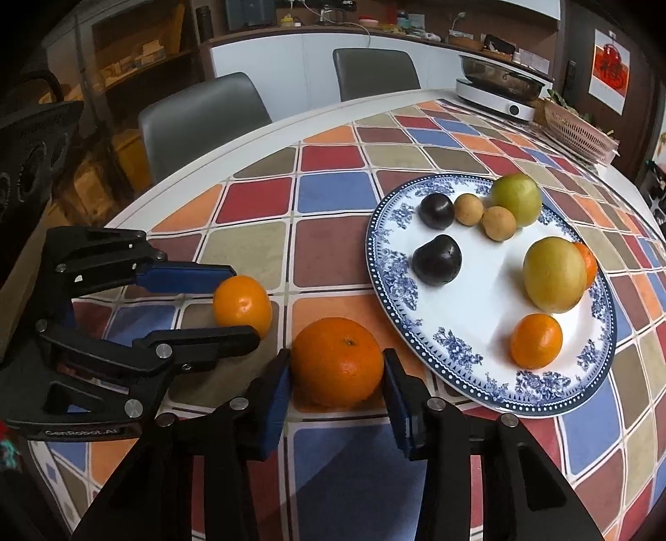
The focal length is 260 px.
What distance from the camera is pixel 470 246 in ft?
0.562

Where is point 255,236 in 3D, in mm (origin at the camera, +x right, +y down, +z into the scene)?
(-63, -39, 192)

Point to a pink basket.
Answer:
(577,131)

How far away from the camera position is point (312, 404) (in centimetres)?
11.7

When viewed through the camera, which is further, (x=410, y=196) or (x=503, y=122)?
(x=503, y=122)

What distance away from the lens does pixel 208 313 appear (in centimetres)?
15.2

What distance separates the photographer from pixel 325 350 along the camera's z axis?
99 mm

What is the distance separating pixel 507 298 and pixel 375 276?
0.093m

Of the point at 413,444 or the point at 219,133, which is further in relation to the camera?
the point at 219,133

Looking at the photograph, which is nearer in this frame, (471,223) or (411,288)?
(411,288)

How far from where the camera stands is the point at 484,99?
445 millimetres

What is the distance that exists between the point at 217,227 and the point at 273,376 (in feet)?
0.525

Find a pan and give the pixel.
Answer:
(499, 90)

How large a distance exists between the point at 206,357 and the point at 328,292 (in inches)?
3.27

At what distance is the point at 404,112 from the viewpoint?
0.395 m

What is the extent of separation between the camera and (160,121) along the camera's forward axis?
478 mm

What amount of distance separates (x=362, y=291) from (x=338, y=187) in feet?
0.393

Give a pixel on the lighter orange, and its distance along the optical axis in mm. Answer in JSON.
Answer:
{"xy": [242, 307], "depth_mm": 122}

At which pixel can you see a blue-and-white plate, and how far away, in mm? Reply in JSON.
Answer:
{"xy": [391, 286], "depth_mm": 141}

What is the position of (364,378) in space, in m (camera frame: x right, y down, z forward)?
(0.011, 0.036, 0.096)

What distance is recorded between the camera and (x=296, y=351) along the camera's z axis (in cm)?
10.7
